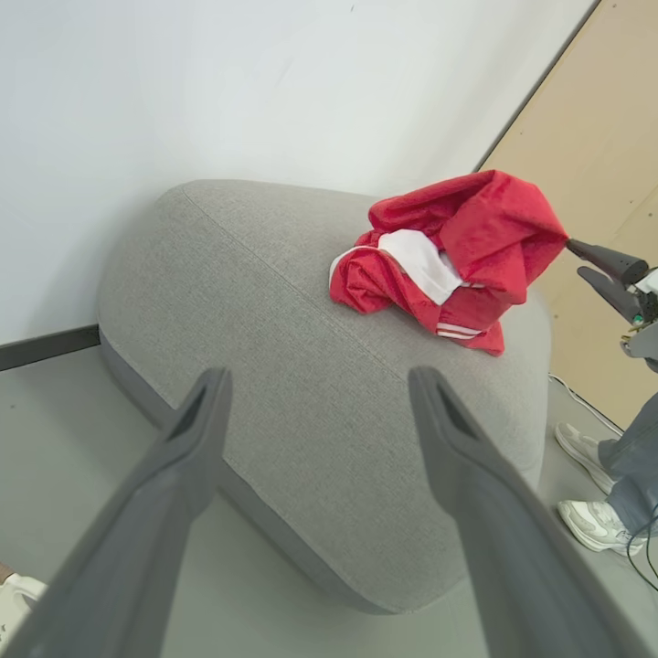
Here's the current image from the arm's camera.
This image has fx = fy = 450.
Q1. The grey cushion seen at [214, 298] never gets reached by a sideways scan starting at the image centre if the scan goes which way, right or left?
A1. right

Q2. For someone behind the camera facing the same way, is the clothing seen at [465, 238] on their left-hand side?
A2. no

